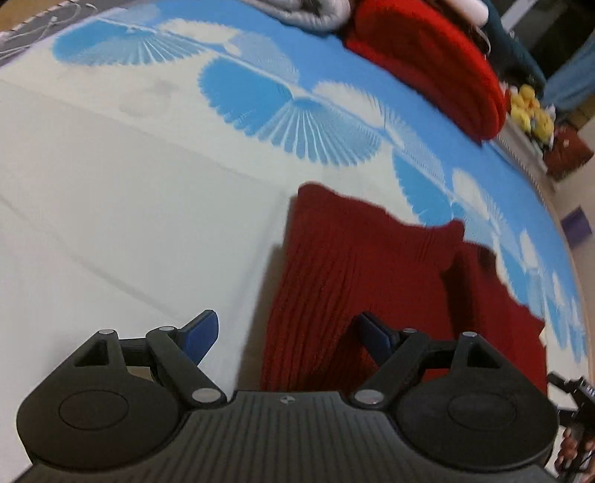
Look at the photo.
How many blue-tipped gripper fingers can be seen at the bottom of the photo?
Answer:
There are two blue-tipped gripper fingers.
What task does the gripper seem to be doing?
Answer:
Folding or handling a cloth
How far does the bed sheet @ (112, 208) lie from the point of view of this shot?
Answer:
About 17.7 cm
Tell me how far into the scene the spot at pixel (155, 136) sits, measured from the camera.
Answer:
About 22.1 cm
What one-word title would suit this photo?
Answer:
Laundry
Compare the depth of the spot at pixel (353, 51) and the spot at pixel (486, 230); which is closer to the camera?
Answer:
The spot at pixel (486, 230)
